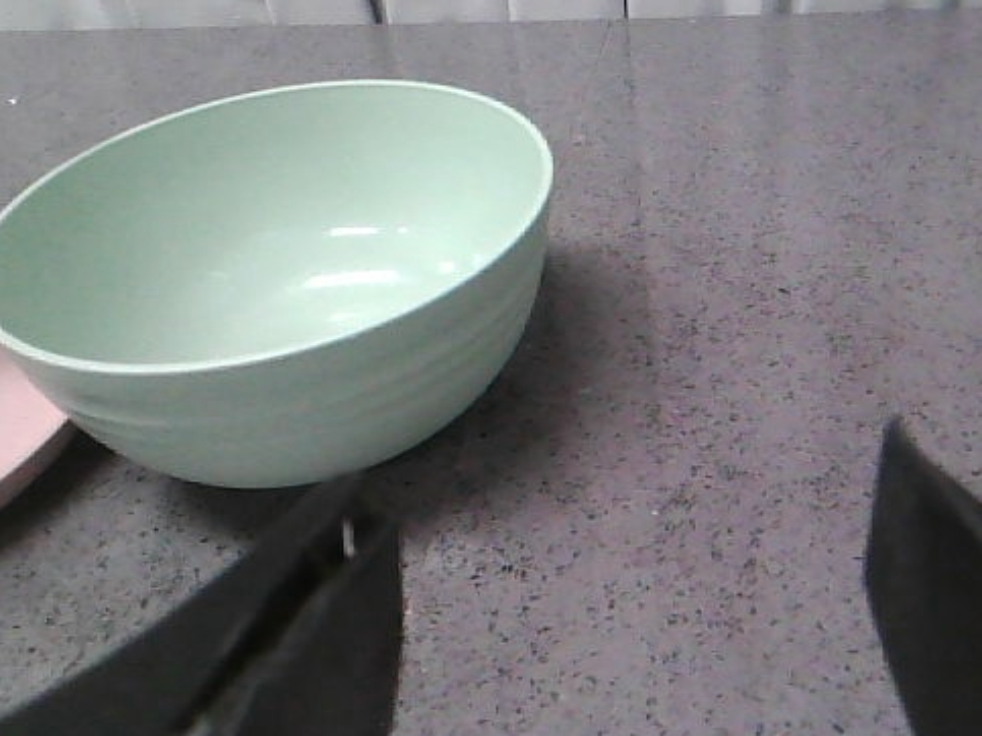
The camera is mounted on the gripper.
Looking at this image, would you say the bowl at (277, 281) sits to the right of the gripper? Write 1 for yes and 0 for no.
0
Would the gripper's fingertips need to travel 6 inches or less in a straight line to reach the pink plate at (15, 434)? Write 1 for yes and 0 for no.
0
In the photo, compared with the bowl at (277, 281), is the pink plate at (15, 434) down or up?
Down.
